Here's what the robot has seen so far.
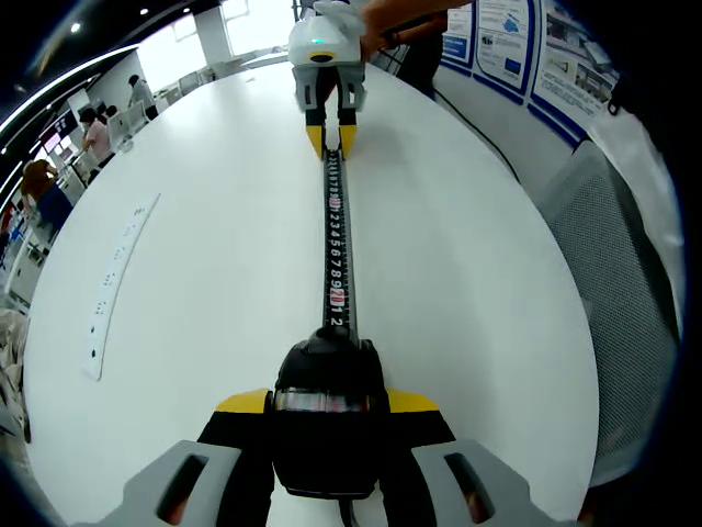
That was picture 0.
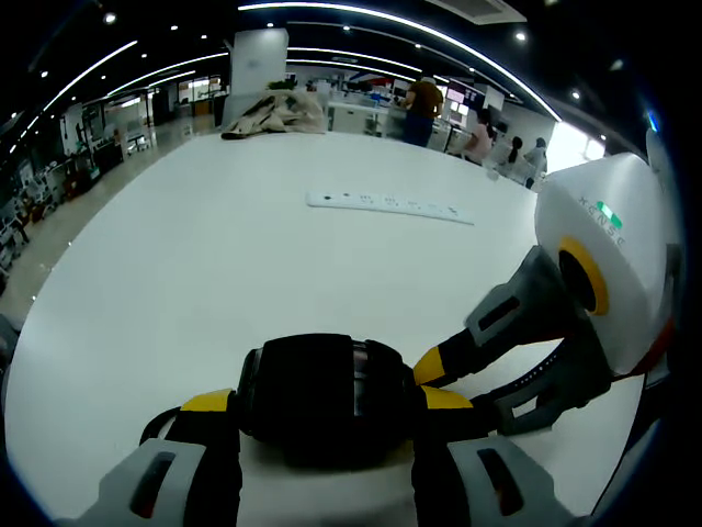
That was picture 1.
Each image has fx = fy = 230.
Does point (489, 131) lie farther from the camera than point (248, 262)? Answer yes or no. yes
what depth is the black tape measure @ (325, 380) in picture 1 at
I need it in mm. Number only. 74
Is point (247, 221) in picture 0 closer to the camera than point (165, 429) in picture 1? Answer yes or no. no
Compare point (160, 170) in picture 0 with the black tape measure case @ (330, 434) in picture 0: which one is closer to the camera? black tape measure case @ (330, 434) in picture 0
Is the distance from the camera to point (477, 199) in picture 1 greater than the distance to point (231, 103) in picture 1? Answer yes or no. no
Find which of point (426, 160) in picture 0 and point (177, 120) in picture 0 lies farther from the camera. point (177, 120) in picture 0
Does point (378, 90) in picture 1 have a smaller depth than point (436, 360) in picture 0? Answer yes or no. no
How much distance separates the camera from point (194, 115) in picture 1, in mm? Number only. 3861
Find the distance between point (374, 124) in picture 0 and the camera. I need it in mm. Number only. 341
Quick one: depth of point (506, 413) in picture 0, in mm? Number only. 125
